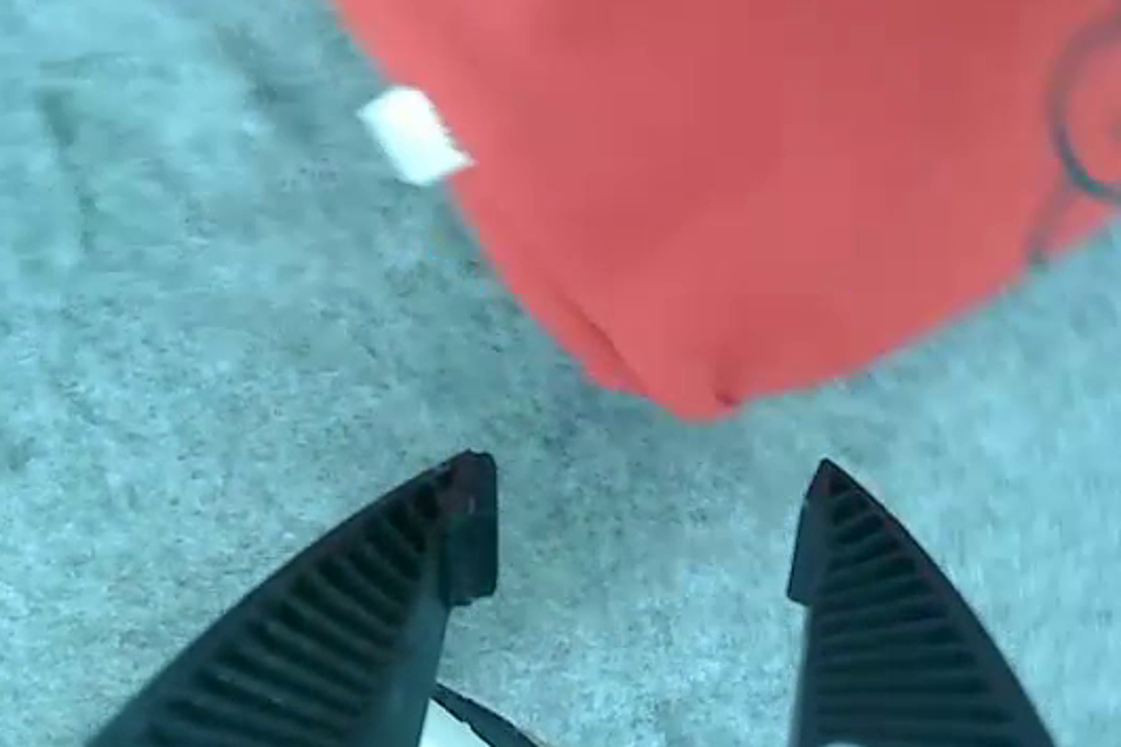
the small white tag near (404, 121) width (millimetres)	16
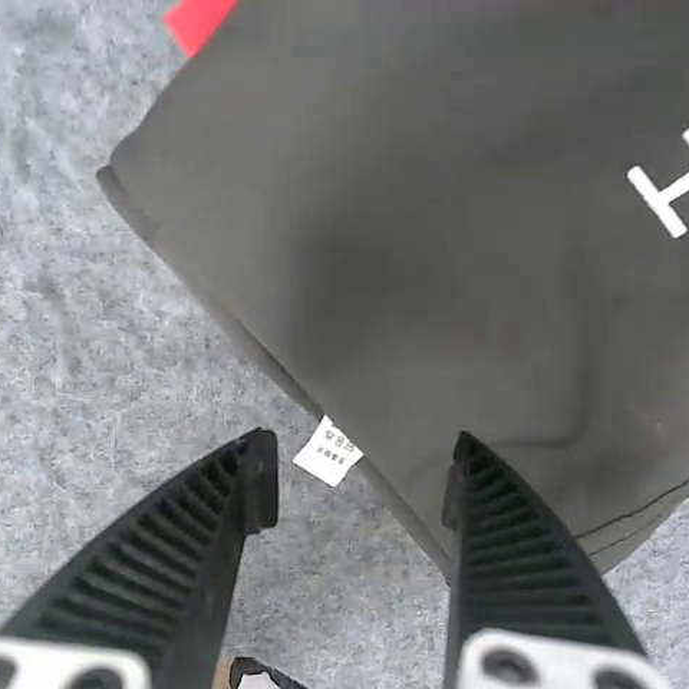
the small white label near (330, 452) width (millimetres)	12
